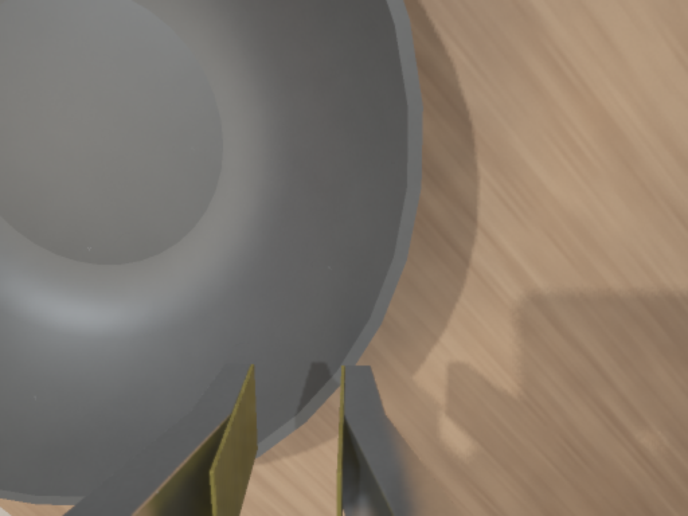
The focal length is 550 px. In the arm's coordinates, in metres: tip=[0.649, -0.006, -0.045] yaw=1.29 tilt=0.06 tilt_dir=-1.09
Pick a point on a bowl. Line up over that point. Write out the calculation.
Bowl: pixel (191, 215)
Spot straight below the gripper: (317, 329)
Gap right in the image: about -0.042 m
Gap up in the image: about 0.022 m
Image right, in the arm's axes = (cos(yaw), sin(yaw)) = (cos(1.29), sin(1.29)) = (0.277, 0.961)
Image up, in the arm's axes = (-sin(yaw), cos(yaw)) = (-0.961, 0.277)
Move = gap right * image right + gap up * image up = -0.042 * (0.277, 0.961) + 0.022 * (-0.961, 0.277) = (-0.033, -0.034) m
New position = tip + move = (0.649, -0.006) + (-0.033, -0.034) = (0.616, -0.040) m
Distance to move = sqrt((-0.033)^2 + (-0.034)^2) = 0.047 m
Lined up before the move (within 0.02 m)? 0.047 >= 0.02, so no
